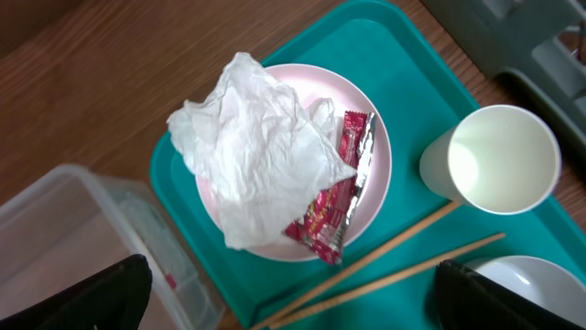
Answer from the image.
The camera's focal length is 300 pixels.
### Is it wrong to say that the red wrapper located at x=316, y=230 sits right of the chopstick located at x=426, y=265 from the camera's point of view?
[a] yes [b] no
a

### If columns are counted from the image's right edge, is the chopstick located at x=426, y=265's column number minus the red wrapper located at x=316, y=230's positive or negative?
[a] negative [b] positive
a

